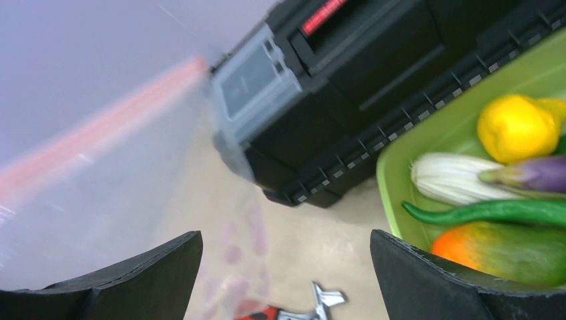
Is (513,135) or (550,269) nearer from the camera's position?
(550,269)

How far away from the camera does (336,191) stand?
1.363ft

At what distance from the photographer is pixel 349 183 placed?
1.345 ft

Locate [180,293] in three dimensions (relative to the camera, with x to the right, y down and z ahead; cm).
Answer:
(-4.3, 5.2, 11.6)

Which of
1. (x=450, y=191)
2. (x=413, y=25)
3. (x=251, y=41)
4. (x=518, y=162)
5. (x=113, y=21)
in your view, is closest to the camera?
(x=413, y=25)

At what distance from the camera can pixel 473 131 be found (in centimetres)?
34.2

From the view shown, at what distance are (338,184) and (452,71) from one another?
0.623ft

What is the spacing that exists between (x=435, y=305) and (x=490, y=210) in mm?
252

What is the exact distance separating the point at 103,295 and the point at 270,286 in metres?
0.436

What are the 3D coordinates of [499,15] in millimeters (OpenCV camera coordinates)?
(185, -130, 251)

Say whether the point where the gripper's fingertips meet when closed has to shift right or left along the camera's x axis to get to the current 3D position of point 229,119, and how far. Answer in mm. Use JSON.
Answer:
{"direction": "left", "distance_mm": 64}

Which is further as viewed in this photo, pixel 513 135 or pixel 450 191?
pixel 450 191

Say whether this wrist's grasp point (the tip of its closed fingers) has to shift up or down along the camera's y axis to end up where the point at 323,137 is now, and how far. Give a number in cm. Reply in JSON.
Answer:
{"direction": "up", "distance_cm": 6.5}

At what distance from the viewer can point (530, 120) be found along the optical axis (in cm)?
27.1

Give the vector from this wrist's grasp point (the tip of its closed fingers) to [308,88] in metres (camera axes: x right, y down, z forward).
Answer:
(0.022, -0.107, 0.126)

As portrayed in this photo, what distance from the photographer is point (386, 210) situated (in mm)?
315

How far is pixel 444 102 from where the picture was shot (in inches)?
11.32

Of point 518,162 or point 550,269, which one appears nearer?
point 550,269

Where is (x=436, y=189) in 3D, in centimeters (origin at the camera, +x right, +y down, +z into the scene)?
(16.8, 3.0, 32.8)

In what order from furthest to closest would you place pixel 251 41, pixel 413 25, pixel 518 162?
pixel 251 41, pixel 518 162, pixel 413 25

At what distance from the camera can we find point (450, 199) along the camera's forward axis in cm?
32.2

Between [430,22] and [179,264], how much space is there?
26.1cm

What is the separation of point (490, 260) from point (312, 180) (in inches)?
7.52

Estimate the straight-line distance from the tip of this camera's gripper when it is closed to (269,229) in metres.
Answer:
0.377

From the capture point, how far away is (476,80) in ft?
0.904

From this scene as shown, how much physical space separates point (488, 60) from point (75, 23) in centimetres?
75.4

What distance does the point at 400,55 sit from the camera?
258 millimetres
